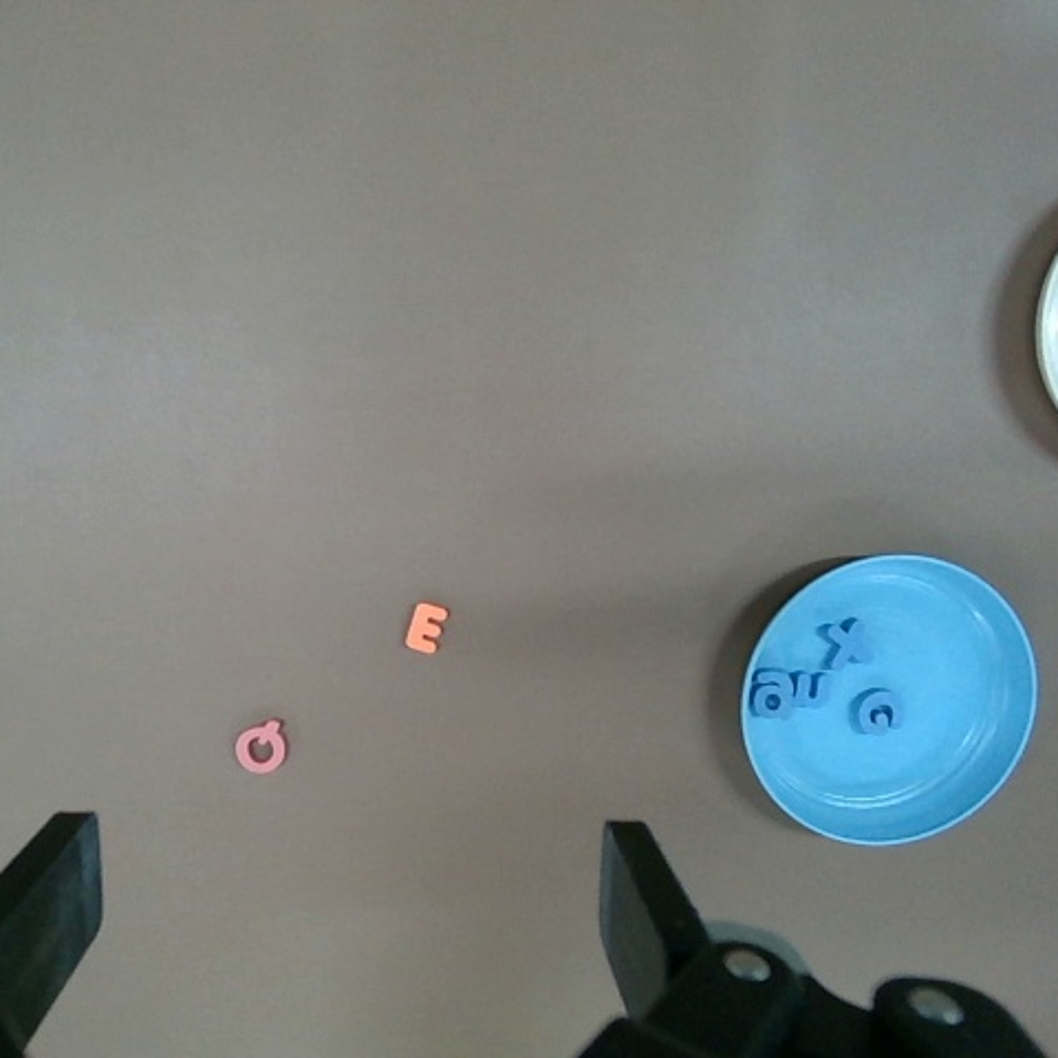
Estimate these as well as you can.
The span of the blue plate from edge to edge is 19.1 cm.
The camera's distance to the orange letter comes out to 56.8 cm.
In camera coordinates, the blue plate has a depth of 57.8 cm.
